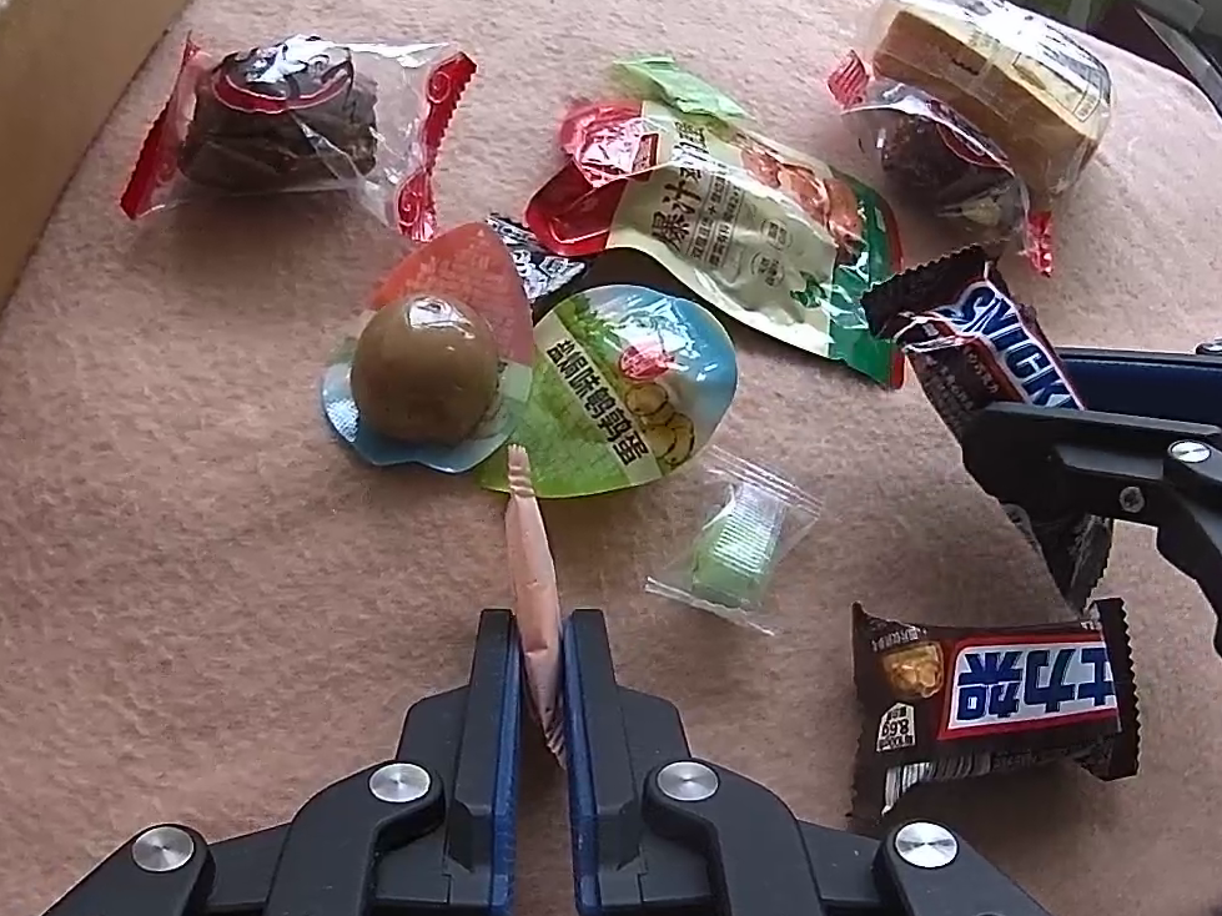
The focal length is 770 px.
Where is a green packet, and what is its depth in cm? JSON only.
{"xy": [634, 367], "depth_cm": 13.3}
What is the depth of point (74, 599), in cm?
11.4
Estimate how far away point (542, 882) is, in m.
0.106
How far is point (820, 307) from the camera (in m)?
0.172
